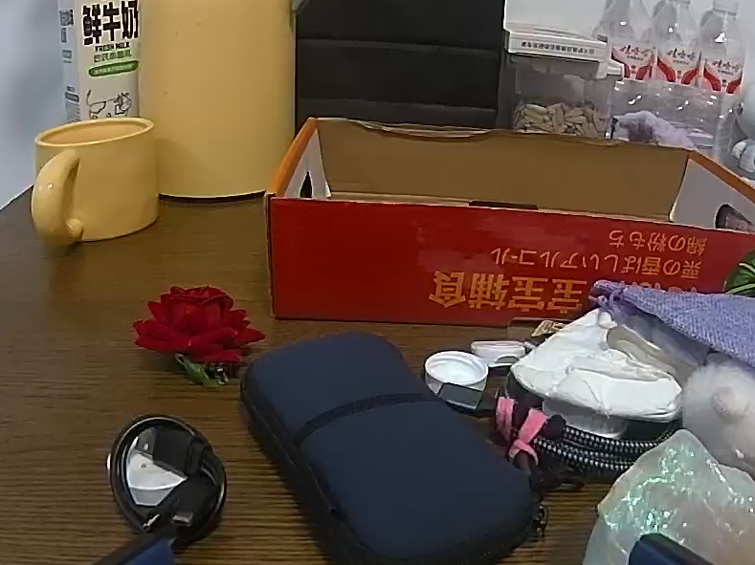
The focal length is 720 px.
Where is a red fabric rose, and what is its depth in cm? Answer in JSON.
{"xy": [193, 323], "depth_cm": 33.2}
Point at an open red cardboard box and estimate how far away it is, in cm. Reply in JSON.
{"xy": [502, 261], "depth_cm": 38.3}
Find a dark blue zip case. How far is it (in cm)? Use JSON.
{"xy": [388, 460], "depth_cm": 24.8}
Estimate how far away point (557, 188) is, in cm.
59.5
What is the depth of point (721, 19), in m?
0.75
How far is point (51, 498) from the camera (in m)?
0.26
